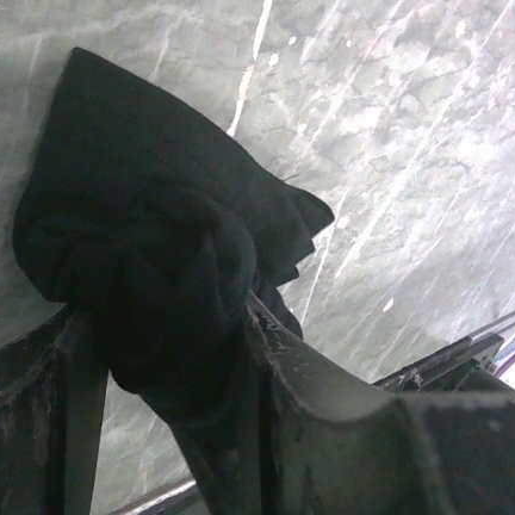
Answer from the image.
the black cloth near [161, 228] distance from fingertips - 3 cm
